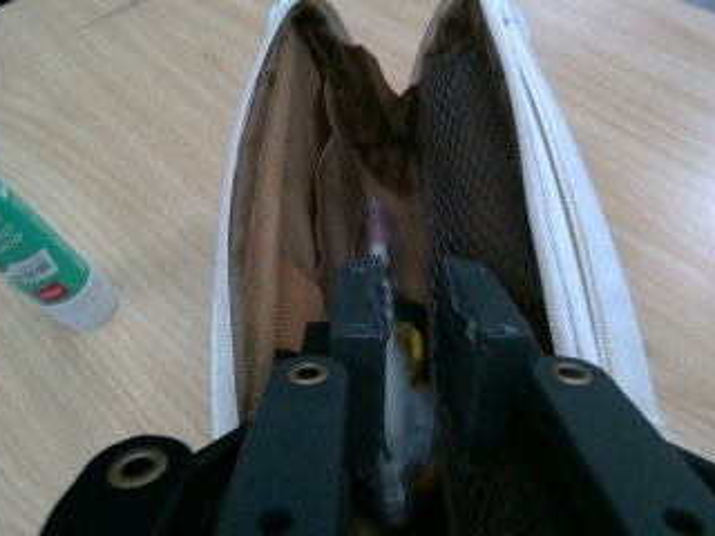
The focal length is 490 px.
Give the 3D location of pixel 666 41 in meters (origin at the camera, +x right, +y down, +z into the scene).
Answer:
(0.196, -0.143, 0.300)

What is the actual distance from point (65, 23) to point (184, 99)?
0.131m

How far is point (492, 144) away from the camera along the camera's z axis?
0.453 feet

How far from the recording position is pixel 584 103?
0.901ft

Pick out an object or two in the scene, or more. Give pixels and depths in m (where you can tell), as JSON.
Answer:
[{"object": "thin pen", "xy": [378, 231]}, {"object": "pencil case", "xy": [555, 202], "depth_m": 0.102}]

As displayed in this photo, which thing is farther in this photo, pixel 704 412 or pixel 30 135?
pixel 30 135

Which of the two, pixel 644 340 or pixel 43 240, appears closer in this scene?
pixel 43 240

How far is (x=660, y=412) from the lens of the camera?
0.610 ft

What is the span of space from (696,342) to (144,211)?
0.870ft

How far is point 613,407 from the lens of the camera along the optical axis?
2.42 inches

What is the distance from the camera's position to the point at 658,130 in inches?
10.29

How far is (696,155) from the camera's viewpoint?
0.251 m

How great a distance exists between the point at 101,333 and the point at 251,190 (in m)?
0.142

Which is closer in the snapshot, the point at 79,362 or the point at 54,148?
the point at 79,362

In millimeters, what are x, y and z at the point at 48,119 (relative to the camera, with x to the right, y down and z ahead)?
(-185, -89, 293)

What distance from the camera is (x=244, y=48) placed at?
318mm

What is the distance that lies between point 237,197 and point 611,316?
0.081m

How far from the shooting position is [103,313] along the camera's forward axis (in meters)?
0.218
